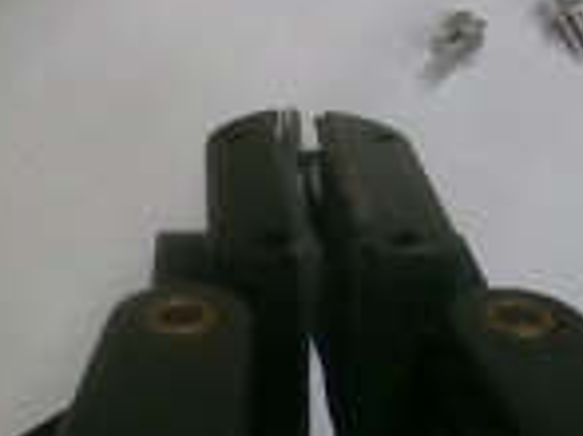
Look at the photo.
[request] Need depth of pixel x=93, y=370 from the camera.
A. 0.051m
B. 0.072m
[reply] B.
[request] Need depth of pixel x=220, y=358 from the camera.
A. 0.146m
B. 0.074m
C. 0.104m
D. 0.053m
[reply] B.
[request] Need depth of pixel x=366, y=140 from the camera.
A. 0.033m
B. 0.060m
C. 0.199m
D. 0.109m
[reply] D.
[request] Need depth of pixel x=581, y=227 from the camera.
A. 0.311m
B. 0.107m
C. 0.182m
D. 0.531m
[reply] C.
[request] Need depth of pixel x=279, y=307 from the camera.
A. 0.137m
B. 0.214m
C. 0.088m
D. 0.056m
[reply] C.
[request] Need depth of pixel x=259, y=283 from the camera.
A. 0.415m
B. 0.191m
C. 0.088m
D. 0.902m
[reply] C.
